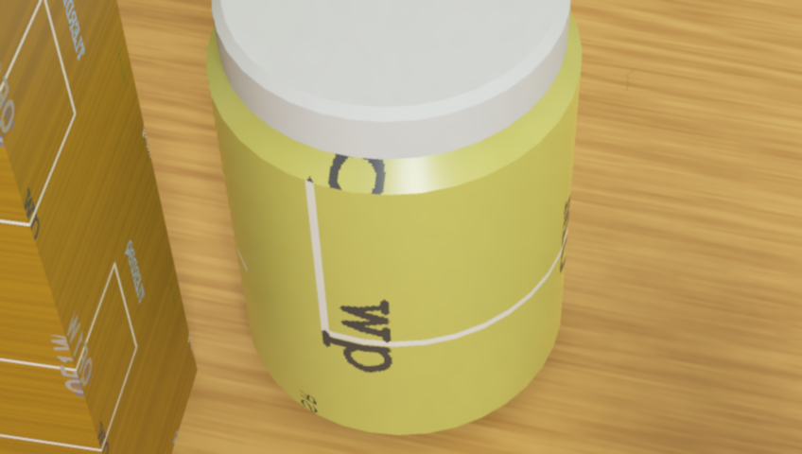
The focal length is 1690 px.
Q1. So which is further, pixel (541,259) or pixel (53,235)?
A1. pixel (541,259)

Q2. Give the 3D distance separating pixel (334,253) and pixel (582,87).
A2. approx. 15.2 centimeters

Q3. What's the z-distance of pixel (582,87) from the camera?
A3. approx. 48.2 centimeters

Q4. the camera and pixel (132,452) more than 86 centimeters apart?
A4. no

